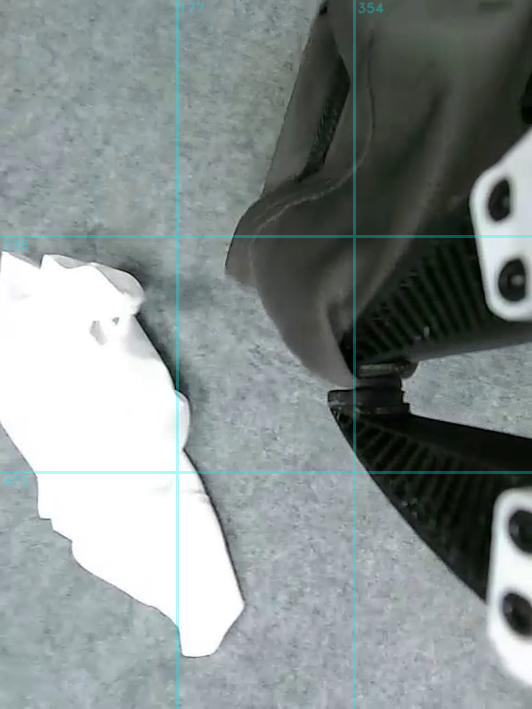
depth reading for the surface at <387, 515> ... 314 mm
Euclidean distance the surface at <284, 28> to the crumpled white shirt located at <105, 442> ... 275 mm
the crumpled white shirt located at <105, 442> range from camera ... 308 mm
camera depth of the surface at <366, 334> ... 115 mm
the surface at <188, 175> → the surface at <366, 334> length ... 243 mm
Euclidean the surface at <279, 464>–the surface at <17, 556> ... 188 mm
